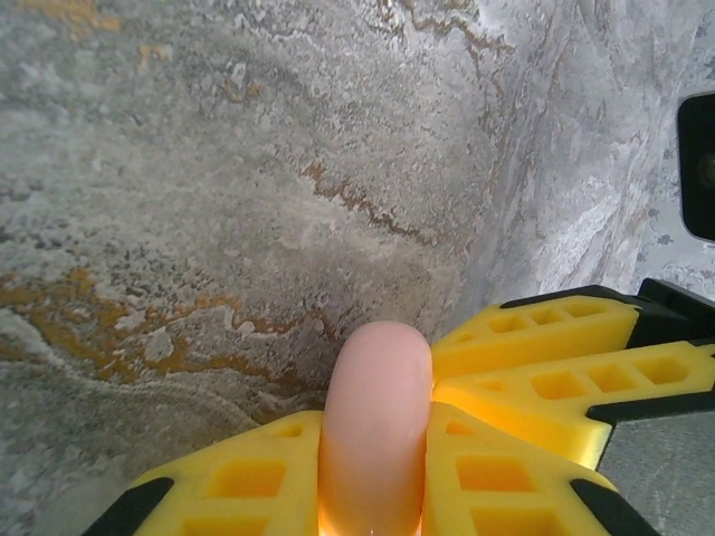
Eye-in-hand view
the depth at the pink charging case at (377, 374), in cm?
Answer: 8.0
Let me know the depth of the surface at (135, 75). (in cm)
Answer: 6.0
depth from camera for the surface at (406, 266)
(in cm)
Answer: 12.3
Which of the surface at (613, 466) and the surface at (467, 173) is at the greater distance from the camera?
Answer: surface at (467, 173)
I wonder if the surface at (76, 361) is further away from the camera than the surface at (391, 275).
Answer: No
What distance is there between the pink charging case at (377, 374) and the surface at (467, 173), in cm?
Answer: 7.9
